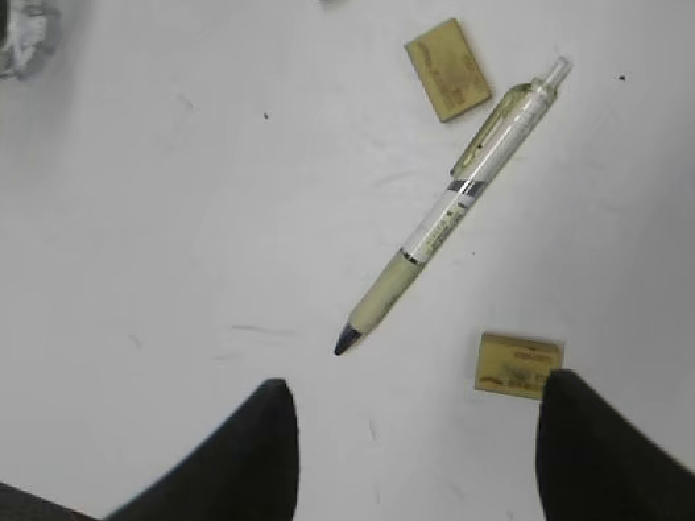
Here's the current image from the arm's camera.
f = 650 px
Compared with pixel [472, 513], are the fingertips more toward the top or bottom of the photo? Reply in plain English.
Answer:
The fingertips are closer to the top edge than pixel [472, 513].
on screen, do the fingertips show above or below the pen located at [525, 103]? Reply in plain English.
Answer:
The fingertips appear below the pen located at [525, 103] in the picture.
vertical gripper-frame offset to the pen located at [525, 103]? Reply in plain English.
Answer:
Looks like 1.4 inches up.
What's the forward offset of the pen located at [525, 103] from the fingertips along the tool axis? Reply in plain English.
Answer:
I'd say 5.8 inches.
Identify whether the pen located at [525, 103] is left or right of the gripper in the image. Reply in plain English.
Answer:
The answer is right.
